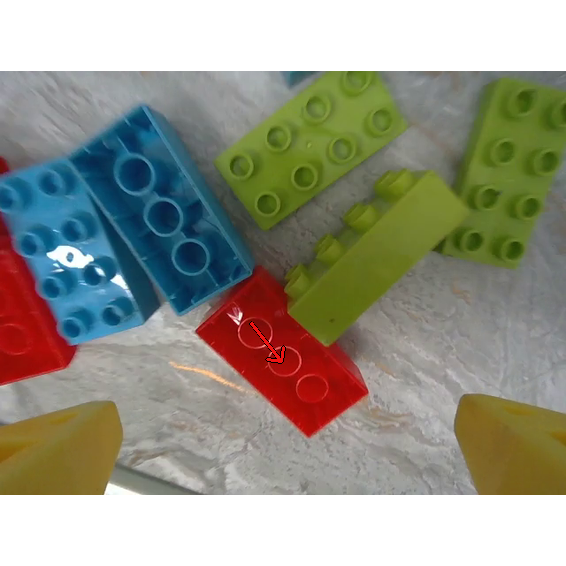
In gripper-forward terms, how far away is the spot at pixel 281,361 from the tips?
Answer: 3.6 cm
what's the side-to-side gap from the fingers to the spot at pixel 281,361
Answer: 0.2 cm left
